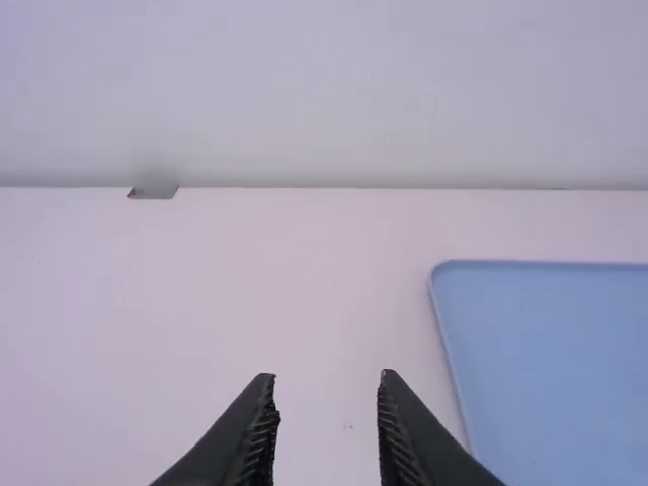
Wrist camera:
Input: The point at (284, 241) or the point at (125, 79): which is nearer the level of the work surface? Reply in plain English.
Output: It's the point at (284, 241).
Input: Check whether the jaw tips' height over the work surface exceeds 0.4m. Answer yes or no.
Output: No
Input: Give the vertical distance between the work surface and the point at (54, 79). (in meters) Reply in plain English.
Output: It's 0.138m up.
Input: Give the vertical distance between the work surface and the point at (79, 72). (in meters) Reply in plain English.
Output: It's 0.147m up.
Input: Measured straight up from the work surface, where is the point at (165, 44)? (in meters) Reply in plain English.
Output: It's 0.180m up.
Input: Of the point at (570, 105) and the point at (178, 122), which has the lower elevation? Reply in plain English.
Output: It's the point at (178, 122).
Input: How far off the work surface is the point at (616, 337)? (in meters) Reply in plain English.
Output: It's 0.000m up.
